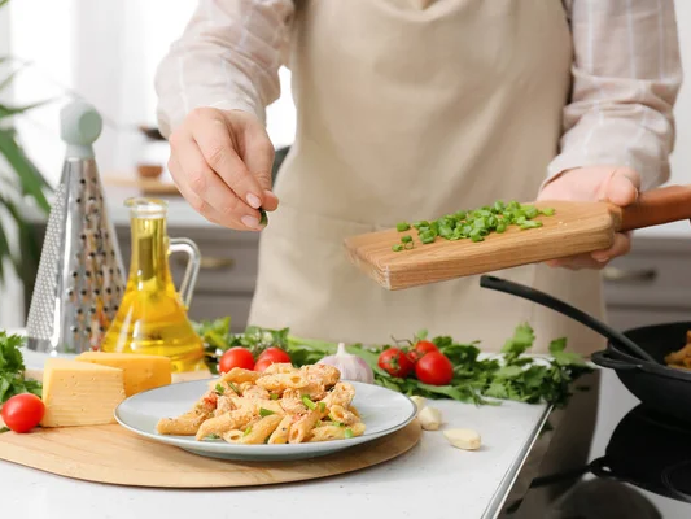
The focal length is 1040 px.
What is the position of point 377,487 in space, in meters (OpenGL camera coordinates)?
(0.03, -0.21, -0.95)

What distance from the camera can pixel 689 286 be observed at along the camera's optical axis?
9.99ft

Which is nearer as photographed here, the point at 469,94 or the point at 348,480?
the point at 348,480

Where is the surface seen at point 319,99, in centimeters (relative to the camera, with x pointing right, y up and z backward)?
(-4, 28, -179)

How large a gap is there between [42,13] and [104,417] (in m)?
2.90

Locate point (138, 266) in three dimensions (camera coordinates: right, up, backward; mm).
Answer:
(-265, -9, -1317)

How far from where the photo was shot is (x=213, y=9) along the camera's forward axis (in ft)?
5.36

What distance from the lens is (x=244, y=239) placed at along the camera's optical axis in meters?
3.24

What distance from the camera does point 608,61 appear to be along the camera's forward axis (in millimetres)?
1679

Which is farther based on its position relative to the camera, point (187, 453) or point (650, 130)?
point (650, 130)

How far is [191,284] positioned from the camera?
4.83 ft

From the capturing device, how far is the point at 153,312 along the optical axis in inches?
51.6

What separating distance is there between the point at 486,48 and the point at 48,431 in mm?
973

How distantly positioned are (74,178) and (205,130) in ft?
1.00

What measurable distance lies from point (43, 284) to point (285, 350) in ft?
1.13

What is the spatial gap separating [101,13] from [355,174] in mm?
2210

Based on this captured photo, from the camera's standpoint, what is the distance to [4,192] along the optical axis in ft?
12.8

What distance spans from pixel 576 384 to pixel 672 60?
64 centimetres

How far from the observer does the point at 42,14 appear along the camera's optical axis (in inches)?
144

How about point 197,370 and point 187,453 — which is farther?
point 197,370

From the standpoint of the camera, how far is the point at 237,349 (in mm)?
1272

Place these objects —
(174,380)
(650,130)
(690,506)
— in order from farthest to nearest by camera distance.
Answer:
(650,130), (174,380), (690,506)

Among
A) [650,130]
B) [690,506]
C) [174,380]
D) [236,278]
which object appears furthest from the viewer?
[236,278]
